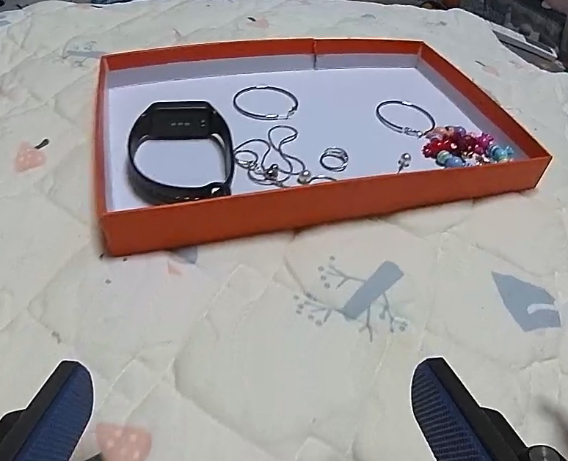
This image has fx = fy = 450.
Query: distance camera the orange tray at pixel [322, 198]
Not visible? Then just say "N/A".
Result: 26.9 centimeters.
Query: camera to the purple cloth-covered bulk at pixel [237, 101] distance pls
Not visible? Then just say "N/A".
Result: N/A
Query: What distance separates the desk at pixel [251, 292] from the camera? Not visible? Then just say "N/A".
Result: N/A
Query: Is the surface at [277, 344] or the surface at [558, 304] the nearer one?
Result: The surface at [277, 344] is closer to the camera.
Query: Based on this photo, what's the distance between the surface at [275, 154] and the surface at [535, 153]?
Result: Close to 22.0 centimeters.
